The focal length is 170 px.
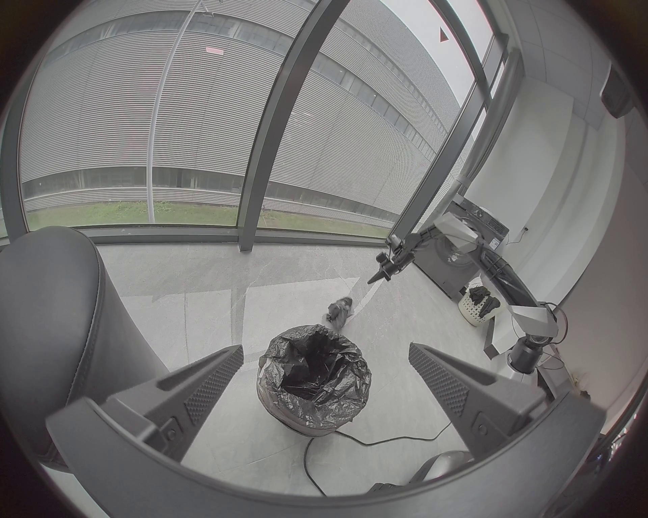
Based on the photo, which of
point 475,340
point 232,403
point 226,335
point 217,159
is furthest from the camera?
point 475,340

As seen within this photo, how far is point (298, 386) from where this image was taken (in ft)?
1.171

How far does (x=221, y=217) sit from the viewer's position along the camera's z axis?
2.754 feet

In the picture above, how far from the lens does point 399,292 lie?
1150 mm

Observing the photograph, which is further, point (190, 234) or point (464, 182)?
point (464, 182)

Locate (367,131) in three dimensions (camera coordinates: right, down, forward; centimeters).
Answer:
(26.1, -75.6, 86.8)

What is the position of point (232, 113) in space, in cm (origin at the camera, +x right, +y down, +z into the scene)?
(-37.7, -60.8, 54.1)

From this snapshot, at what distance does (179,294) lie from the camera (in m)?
0.540

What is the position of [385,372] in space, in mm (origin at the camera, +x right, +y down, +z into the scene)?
(260, 470, 631)

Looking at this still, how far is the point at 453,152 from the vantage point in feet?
3.728

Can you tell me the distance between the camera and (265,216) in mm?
968

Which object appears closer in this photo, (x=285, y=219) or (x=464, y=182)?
(x=285, y=219)

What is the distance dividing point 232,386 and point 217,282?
1.369ft

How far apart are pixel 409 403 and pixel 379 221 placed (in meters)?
1.352

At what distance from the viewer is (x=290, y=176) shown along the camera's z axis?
0.875 meters

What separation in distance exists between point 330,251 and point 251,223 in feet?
1.914

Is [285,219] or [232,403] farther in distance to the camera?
[285,219]

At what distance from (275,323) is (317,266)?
1.515 feet

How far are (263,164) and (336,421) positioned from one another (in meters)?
0.835

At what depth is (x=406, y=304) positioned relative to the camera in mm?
1073

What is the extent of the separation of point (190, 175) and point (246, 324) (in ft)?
2.278

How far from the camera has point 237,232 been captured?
0.894 m

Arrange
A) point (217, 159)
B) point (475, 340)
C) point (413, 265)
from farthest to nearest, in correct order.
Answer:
1. point (413, 265)
2. point (475, 340)
3. point (217, 159)
